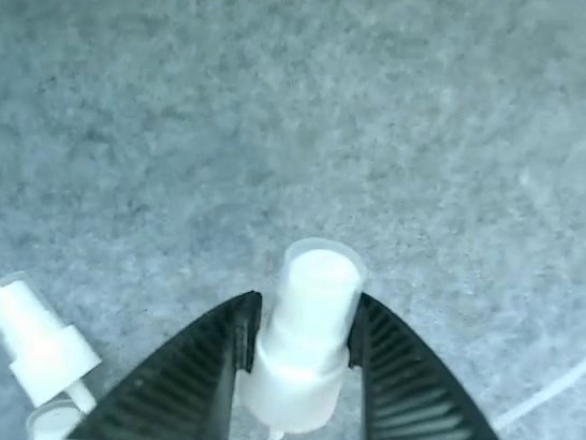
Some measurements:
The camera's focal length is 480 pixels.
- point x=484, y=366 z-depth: 171 mm
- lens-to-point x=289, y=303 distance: 108 mm
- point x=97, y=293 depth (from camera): 176 mm
